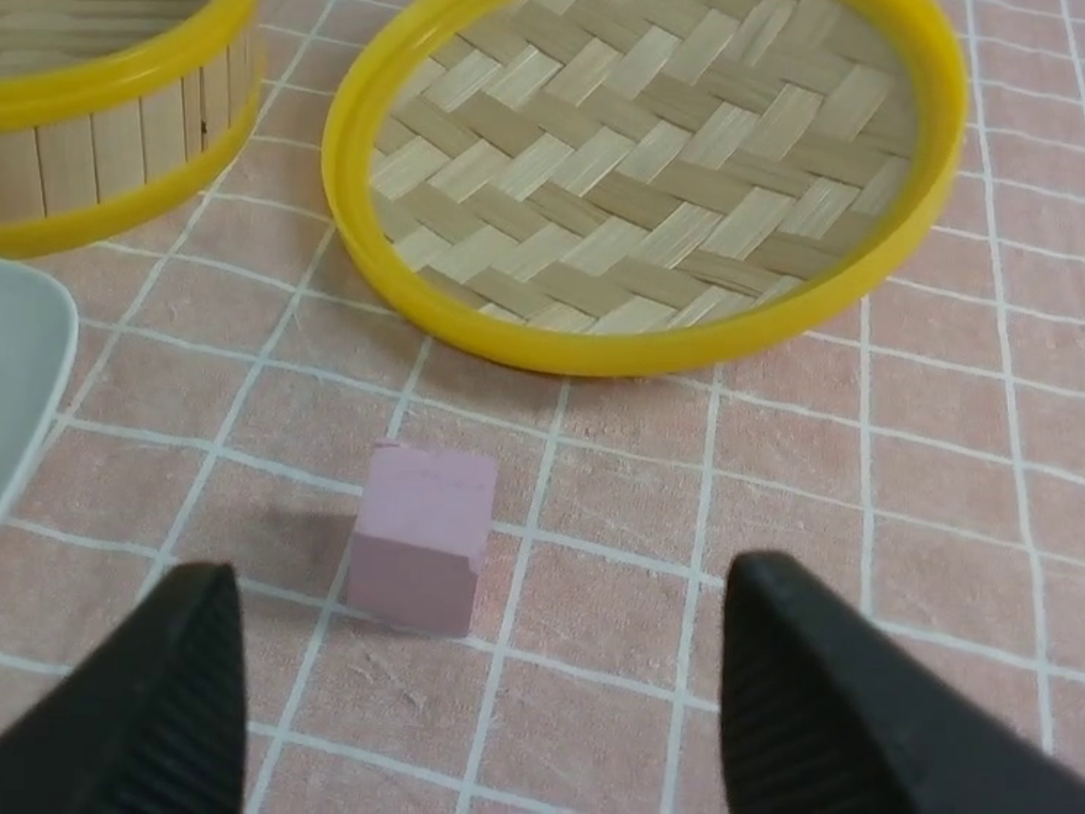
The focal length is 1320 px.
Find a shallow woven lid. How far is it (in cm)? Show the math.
Location: (648, 140)
Edge pixels: (370, 186), (915, 111)
Span in pixels = √((915 - 370)² + (186 - 111)²) = 550 px
Physical span ≈ 19.2 cm
Distance = focal length × physical span / span in pixels = 1320 × 19.2 / 550 = 46.1 cm
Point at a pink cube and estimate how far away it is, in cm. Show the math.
Location: (428, 505)
Edge pixels: (403, 626), (436, 452)
Span in pixels = √((436 - 403)² + (626 - 452)²) = 177 px
Physical span ≈ 4.7 cm
Distance = focal length × physical span / span in pixels = 1320 × 4.7 / 177 = 35.1 cm
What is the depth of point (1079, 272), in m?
0.498
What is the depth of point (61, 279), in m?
0.448
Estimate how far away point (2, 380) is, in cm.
39.8
